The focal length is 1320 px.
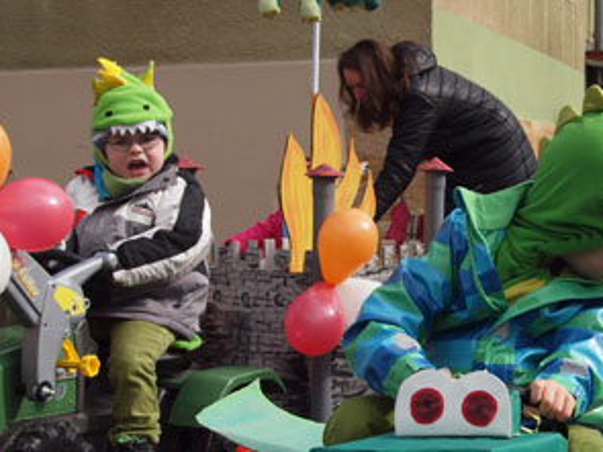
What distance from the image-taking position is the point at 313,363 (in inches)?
226

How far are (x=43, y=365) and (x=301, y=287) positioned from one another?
1861 millimetres

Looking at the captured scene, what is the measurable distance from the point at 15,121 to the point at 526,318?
29.6 ft

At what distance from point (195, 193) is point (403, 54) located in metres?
1.55

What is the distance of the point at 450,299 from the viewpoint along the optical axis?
308cm

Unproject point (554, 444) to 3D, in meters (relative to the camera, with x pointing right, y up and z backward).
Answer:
(0.48, -0.42, -2.49)

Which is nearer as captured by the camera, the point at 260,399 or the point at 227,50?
the point at 260,399

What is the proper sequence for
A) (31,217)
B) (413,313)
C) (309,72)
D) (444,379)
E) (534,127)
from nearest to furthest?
(444,379) → (413,313) → (31,217) → (309,72) → (534,127)

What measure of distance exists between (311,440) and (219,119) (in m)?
7.85

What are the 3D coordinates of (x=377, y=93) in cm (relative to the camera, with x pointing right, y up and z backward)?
(35, 62, -620)

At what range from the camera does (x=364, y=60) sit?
620cm

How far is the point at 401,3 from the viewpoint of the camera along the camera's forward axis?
10.4 m

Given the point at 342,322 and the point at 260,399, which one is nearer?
the point at 260,399

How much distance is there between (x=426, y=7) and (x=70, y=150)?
10.7 feet

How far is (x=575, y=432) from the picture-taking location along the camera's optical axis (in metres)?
2.76

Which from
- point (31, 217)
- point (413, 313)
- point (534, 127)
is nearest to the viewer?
point (413, 313)

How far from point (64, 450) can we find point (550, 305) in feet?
6.62

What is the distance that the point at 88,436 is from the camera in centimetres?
475

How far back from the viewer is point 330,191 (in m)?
5.81

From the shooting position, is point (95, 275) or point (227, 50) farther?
point (227, 50)

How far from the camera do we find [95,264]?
4.69m

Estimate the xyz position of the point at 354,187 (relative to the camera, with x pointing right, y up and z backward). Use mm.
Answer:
(253, 184, -6301)

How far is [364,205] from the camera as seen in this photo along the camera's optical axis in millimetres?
6144
